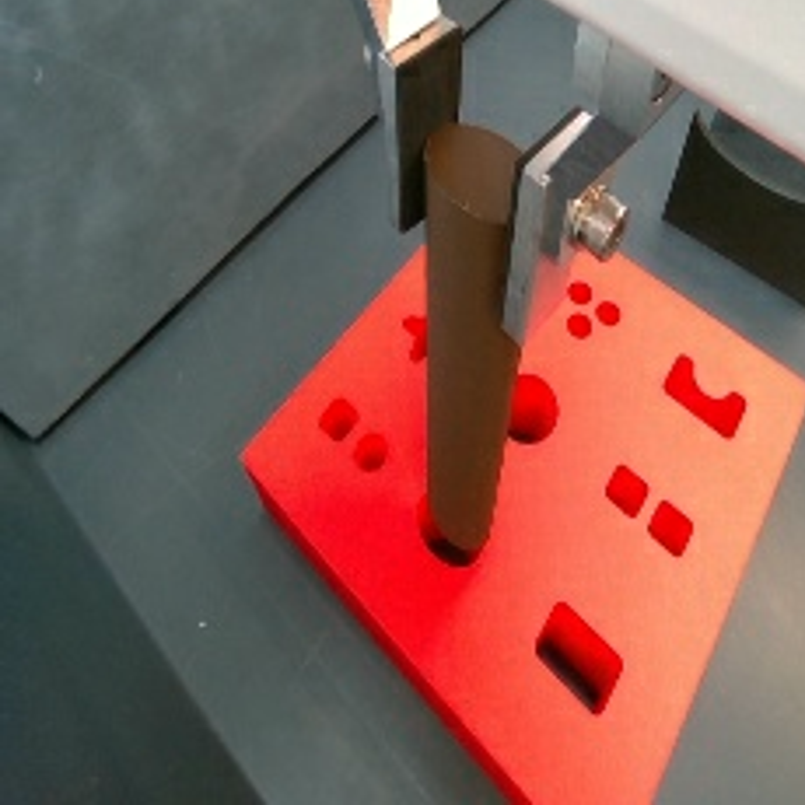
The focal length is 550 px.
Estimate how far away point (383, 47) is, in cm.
13.2
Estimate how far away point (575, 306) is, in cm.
33.5
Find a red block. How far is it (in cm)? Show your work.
Location: (572, 656)
Endpoints: (408, 671), (708, 316)
Size in the image = √((708 - 408)² + (671 - 316)²) = 465 px
Real size ≈ 23.2 cm
Distance = focal length × real size / size in the image = 550 × 23.2 / 465 = 27.4 cm
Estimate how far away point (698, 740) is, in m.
0.274
